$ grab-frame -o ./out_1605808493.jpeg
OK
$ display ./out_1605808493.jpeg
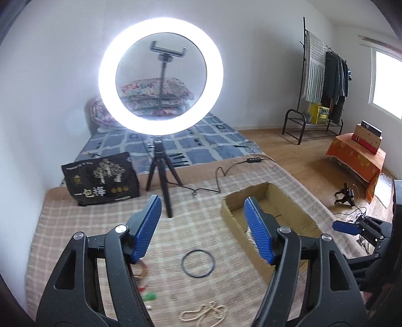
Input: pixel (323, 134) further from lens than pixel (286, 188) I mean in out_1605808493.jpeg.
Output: yep
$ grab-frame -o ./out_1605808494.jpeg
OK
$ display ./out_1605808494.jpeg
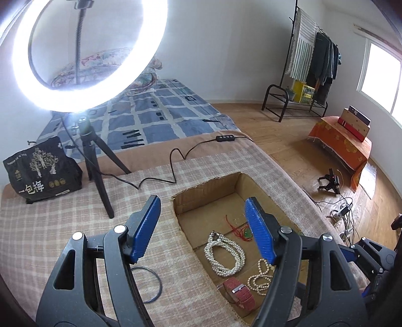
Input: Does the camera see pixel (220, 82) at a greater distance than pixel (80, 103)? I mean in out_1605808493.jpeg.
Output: nope
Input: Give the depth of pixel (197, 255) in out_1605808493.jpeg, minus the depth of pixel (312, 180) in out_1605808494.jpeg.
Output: -60.1 cm
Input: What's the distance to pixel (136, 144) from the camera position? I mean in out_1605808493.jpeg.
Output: 77.6 cm
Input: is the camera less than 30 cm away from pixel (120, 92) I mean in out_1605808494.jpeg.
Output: yep
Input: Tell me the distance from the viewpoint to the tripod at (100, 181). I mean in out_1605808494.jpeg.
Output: 25.1 cm
